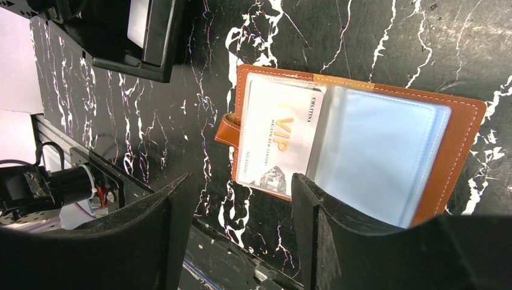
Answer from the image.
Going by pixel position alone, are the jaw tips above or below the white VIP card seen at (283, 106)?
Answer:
Below.
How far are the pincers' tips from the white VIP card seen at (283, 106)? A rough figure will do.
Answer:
3 inches.
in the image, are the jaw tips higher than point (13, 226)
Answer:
Yes.
